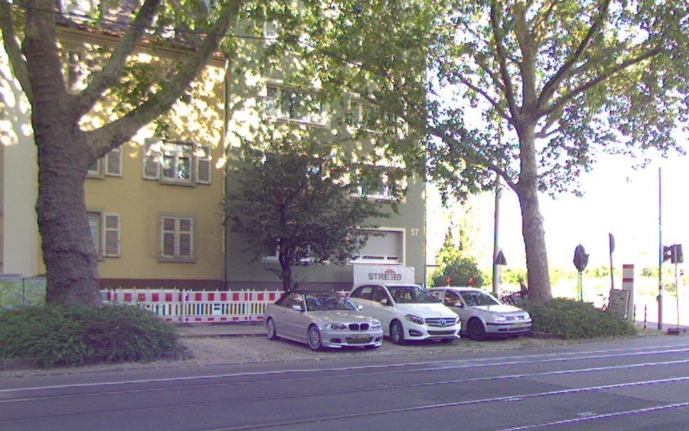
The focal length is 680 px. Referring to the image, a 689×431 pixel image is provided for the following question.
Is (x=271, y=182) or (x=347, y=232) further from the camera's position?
(x=347, y=232)

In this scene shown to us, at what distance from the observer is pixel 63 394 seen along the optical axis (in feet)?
27.5

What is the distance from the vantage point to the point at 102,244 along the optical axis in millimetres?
26233

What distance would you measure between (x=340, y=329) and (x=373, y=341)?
1.24 m

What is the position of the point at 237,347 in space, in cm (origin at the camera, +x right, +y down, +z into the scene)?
(-239, 286, 1530)

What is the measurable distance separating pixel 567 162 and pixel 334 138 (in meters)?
10.4

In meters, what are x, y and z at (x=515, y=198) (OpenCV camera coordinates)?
(5.82, -0.57, 22.87)

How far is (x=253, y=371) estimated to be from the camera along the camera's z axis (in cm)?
1065

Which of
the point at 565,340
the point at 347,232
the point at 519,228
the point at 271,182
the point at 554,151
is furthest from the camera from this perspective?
the point at 347,232

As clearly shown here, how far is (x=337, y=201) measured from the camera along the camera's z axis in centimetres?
2579

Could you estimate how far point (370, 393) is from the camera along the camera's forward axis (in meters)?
8.33

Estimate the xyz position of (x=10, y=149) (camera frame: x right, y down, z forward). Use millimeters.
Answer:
(-11576, -2146, 24899)

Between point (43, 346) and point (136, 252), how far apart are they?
14.3 m

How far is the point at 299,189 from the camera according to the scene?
29.9m

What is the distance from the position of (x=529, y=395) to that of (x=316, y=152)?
75.8ft

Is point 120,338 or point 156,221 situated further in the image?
point 156,221

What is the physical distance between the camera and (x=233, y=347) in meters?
15.3

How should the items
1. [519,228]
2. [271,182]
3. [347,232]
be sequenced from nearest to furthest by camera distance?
[519,228], [271,182], [347,232]

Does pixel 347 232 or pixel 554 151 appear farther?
pixel 347 232

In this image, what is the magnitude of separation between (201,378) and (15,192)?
708 inches

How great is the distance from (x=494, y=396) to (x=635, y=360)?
507 cm

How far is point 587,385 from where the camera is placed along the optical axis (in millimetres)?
8848

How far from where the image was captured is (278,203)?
25.6 m
